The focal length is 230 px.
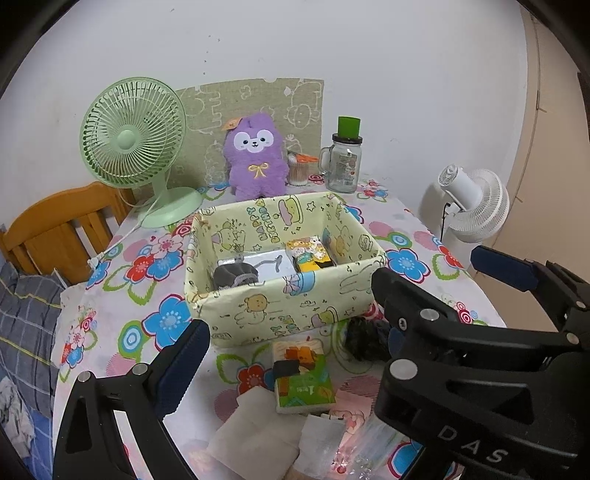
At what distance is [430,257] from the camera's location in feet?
1.18

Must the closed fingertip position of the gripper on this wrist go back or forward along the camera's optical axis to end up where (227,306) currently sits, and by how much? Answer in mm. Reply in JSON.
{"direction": "forward", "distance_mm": 48}

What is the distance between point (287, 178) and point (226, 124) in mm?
214

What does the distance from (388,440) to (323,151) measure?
0.56 m

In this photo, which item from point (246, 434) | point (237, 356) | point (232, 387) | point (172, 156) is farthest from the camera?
point (172, 156)

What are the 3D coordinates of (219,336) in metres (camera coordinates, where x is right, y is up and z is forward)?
(-0.077, -0.078, 0.207)

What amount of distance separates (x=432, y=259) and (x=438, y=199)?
1.993ft

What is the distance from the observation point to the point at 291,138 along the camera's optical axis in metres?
0.55

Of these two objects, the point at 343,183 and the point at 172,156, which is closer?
the point at 172,156

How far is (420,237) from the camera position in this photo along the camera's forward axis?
1.331ft

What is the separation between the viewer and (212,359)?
0.739 ft

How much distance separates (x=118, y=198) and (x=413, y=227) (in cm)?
75.0

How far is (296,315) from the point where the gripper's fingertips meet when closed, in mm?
95

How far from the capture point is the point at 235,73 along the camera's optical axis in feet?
1.31

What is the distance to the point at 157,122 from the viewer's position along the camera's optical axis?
273mm

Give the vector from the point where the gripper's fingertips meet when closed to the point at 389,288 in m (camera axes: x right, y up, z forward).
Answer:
(0.042, 0.021, -0.034)

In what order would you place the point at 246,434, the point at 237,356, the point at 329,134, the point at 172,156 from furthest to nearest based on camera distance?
the point at 329,134 > the point at 172,156 > the point at 237,356 > the point at 246,434

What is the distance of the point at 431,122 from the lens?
1.861 ft

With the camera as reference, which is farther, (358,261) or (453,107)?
(453,107)

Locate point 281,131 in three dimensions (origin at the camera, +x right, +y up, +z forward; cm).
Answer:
(-4.3, 33.4, 53.0)

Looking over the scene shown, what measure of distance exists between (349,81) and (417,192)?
1.593 feet

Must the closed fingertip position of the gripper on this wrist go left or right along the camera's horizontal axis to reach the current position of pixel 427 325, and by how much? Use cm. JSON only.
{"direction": "right", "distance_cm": 4.1}

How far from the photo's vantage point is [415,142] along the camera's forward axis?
0.61 m

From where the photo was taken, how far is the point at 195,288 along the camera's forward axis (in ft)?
0.60

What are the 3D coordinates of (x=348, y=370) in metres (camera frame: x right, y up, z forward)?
(0.056, -0.121, 0.221)

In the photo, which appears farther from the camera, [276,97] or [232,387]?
[276,97]

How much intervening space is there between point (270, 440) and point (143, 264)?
13.64 inches
